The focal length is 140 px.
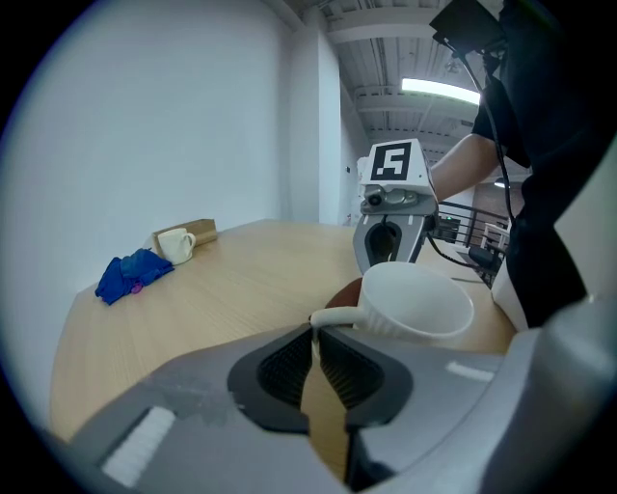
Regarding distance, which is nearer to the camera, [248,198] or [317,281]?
[317,281]

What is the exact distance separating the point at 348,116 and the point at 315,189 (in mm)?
1809

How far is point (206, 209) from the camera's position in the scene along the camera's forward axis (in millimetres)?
561

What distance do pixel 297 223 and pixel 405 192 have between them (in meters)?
0.614

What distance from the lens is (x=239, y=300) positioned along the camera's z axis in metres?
0.222

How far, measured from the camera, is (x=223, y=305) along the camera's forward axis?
20.8 centimetres

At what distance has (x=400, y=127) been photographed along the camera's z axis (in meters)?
2.103

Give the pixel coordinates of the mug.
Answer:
(416,301)

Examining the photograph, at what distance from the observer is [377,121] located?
2.075 metres

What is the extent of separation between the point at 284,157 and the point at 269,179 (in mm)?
217

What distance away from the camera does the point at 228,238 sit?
0.529m

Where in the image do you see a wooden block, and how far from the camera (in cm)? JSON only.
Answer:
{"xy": [200, 231], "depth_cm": 45.0}

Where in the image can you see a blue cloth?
(130, 274)

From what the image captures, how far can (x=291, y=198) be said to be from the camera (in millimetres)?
1032

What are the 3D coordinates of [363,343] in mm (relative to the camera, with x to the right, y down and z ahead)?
(31, 56, 75)

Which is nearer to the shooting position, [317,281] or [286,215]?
[317,281]

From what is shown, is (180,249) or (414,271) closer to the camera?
(414,271)

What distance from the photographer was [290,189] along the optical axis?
1013 millimetres

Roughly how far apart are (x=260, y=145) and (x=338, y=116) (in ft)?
2.379

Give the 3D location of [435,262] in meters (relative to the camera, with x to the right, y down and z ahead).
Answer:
(0.341, 0.039, 0.326)
